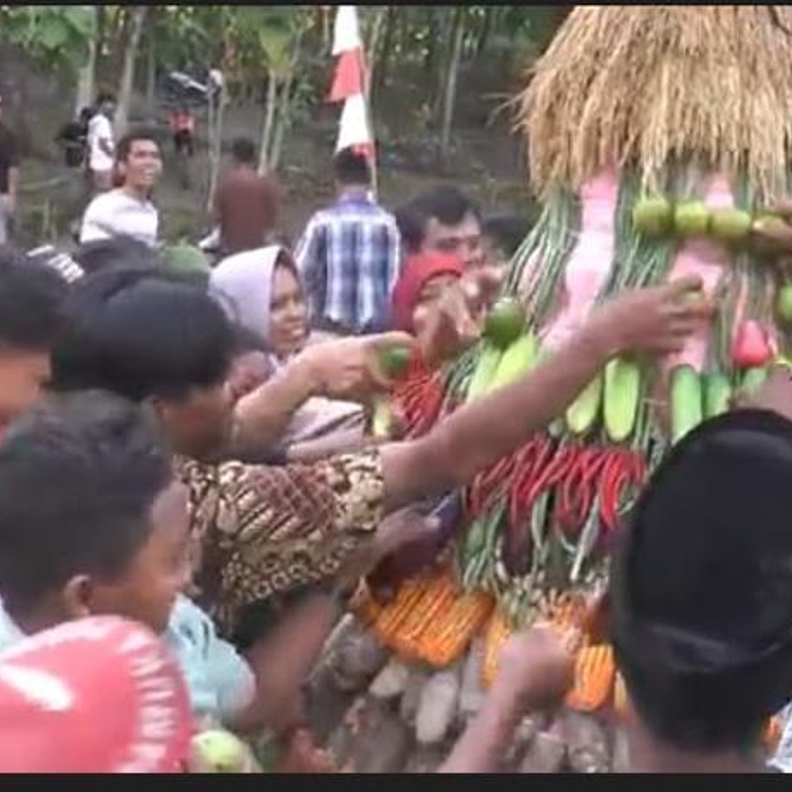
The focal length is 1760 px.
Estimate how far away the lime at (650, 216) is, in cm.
223.6
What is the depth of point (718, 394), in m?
2.205
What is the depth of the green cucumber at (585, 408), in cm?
222.9
